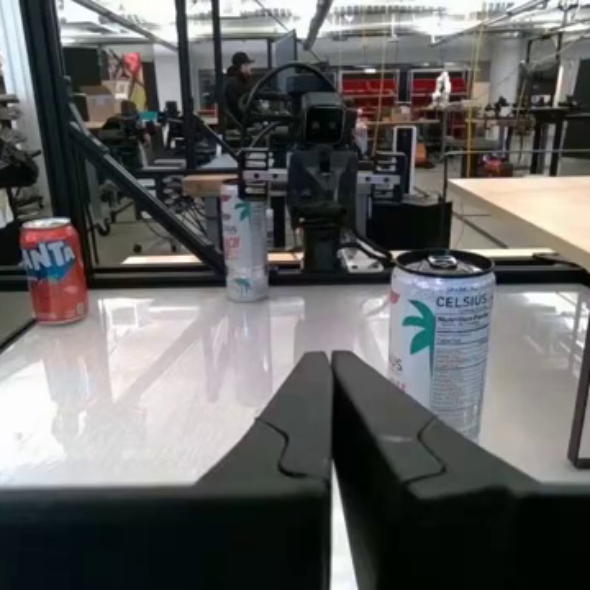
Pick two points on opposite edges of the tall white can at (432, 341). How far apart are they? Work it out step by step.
True size ≈ 5.2 cm
Opposite edges: (391, 337), (487, 347)
Size in pixels = √((487 - 391)² + (347 - 337)²) = 97 px
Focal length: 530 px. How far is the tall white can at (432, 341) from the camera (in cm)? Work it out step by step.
Depth = focal length · true size / size in pixels = 530 · 5.2 / 97 = 28.4 cm
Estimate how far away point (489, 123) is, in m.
4.306
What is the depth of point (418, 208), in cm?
261.9
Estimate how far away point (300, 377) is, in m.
0.092
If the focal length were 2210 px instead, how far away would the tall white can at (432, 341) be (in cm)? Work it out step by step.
Depth = focal length · true size / size in pixels = 2210 · 5.2 / 97 = 118.5 cm
